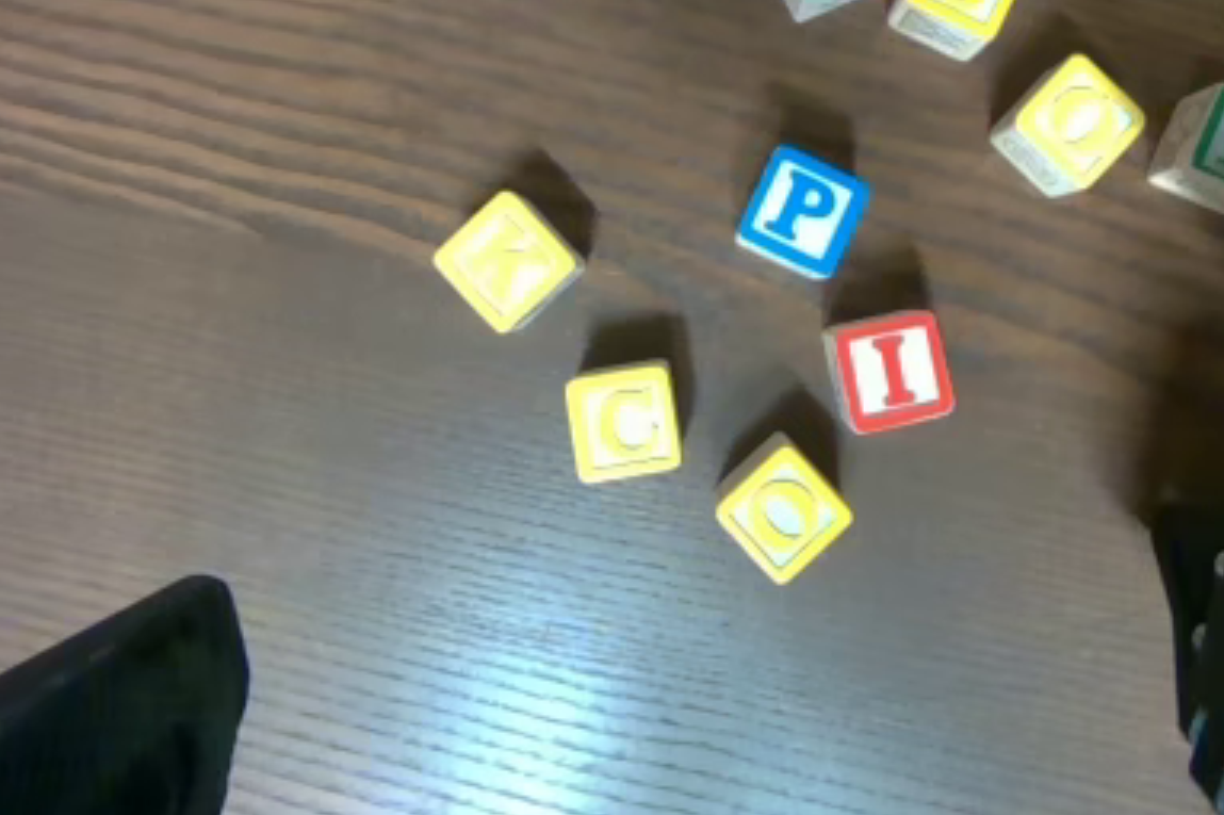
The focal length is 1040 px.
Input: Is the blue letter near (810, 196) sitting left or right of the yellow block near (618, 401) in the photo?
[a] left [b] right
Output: [b]
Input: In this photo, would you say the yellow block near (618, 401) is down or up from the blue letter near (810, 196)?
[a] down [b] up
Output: [a]
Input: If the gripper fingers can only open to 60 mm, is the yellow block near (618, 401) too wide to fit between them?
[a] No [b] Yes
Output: [a]
